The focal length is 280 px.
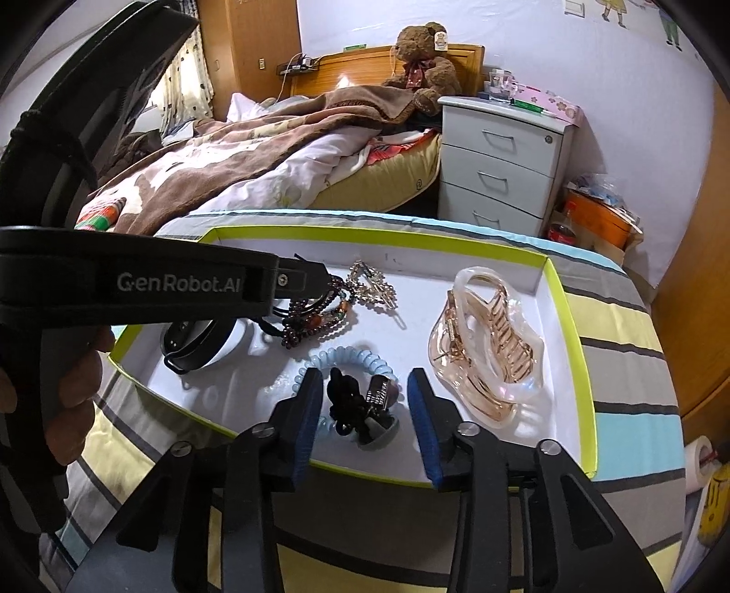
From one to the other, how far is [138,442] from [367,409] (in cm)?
15.1

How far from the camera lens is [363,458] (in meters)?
0.119

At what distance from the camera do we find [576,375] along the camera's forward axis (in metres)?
0.111

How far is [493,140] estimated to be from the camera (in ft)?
2.157

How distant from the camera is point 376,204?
78.0 centimetres

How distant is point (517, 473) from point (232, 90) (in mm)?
2365

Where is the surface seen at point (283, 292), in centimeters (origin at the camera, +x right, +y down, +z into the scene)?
(-3.4, -0.6, 11.7)

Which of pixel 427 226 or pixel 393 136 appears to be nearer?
pixel 427 226

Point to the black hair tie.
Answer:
(348, 403)

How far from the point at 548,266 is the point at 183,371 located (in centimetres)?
25.4

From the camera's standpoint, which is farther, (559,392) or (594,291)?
(594,291)

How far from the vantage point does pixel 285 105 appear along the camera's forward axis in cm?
131.9

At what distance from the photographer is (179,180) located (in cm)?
55.4

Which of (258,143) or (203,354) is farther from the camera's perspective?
(258,143)

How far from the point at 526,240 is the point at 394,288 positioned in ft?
0.493

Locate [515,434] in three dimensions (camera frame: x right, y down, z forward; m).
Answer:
(0.079, 0.066, 0.119)

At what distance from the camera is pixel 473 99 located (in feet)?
2.330

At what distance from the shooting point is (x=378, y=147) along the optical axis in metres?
0.761
